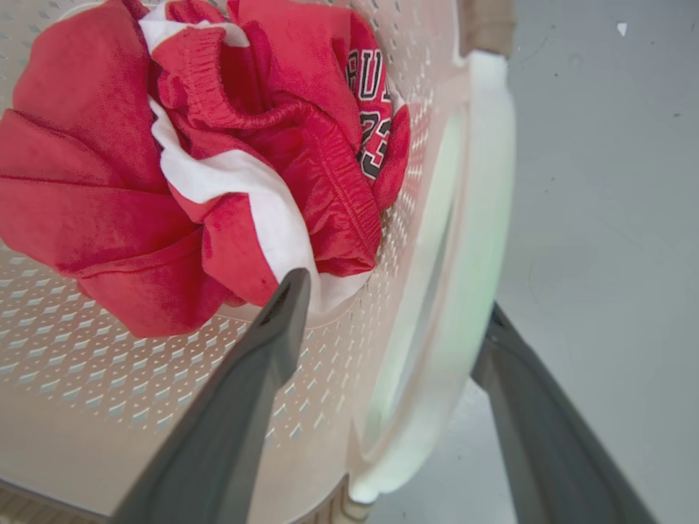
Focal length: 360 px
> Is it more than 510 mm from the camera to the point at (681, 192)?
No
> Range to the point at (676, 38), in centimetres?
24.0 cm
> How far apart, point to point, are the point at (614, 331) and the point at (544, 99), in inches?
7.7 in
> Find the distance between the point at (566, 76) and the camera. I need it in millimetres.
257 mm
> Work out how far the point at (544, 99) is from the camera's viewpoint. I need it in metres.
0.262 m
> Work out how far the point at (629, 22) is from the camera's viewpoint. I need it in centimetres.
24.4 cm
